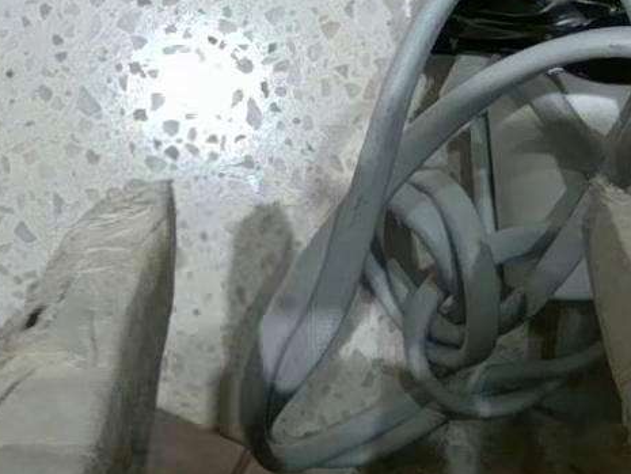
The camera is separated from the surface at 242,162 by 8.1 in.
The camera is separated from the surface at 403,313 by 7.1 in.
The photo places the surface at 561,336 at a depth of 7.4 in.
The depth of the surface at 103,68 is 8.0 in.
Looking through the camera, the surface at 358,385 is about 7.6 in away.
In the real scene, the surface at 403,313 and the surface at 50,173 are separated by 3.5 in, point to point.
The surface at 213,113 lies at roughly 8.0 in from the camera.
From the lens, the surface at 50,173 is about 8.0 in away.
